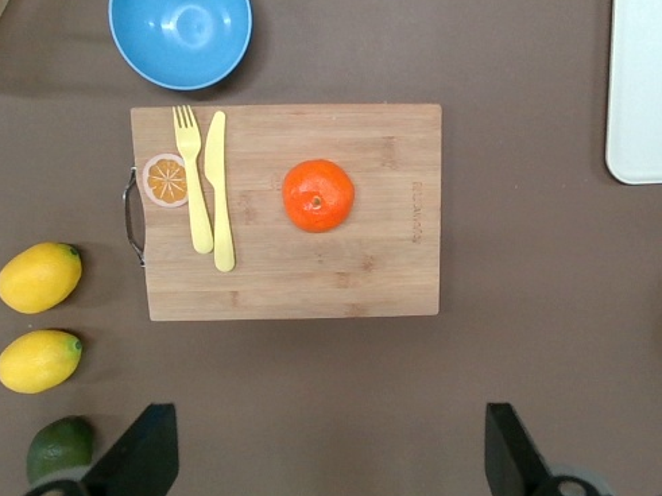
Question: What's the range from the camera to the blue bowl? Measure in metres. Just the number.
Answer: 0.530

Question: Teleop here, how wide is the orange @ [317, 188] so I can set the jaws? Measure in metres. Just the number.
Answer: 0.071

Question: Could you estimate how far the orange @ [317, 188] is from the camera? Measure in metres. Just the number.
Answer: 0.516

